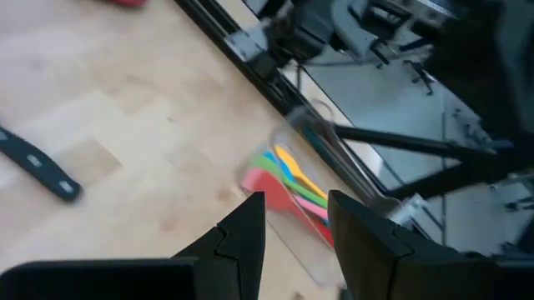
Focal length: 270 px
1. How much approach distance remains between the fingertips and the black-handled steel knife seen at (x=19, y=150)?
137 mm
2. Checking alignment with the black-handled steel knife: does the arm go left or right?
left
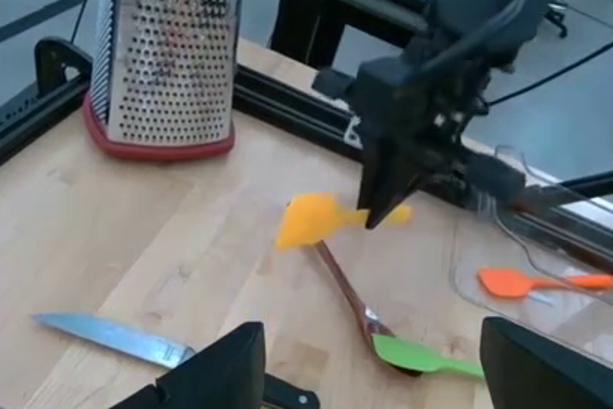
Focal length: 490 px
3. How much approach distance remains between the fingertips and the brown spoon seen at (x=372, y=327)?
301 mm
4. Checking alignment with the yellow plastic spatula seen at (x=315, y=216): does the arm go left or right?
left
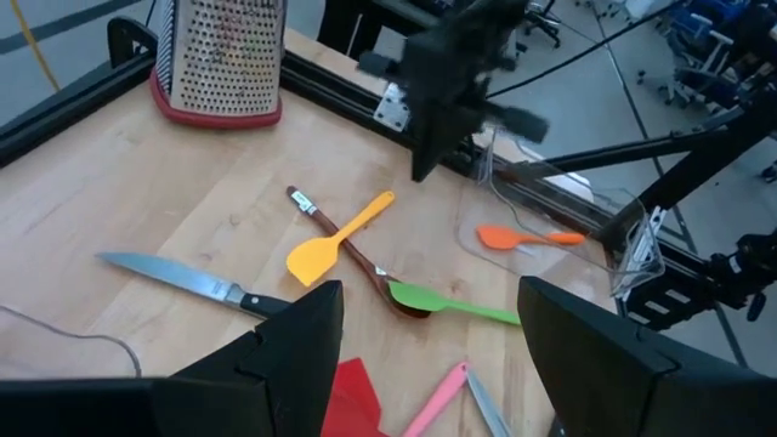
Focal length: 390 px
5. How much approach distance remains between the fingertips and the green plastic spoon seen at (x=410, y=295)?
275 mm
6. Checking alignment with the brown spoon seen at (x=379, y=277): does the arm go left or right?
left
